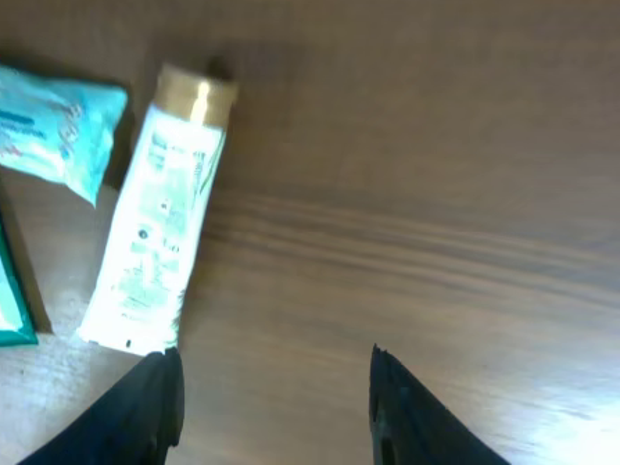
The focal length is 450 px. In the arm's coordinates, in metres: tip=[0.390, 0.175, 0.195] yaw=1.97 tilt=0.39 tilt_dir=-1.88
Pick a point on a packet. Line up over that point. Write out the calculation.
Packet: at (47, 118)
Where the gripper would land: (361, 216)
Gap right in the picture ≈ -0.212 m
Gap up in the picture ≈ 0.060 m
Picture right, in the arm's axes = (cos(yaw), sin(yaw)) = (cos(1.97), sin(1.97)) = (-0.389, 0.921)
Picture up, in the arm's axes = (-sin(yaw), cos(yaw)) = (-0.921, -0.389)
Move = gap right × picture right + gap up × picture up = -0.212 × (-0.389, 0.921) + 0.060 × (-0.921, -0.389) = (0.027, -0.219) m
New position = tip + move = (0.390, 0.175) + (0.027, -0.219) = (0.417, -0.044) m
Length of the move = √(0.027² + (-0.219)²) = 0.221 m
Already lined up (within 0.02 m)? 0.221 ≥ 0.02, so no
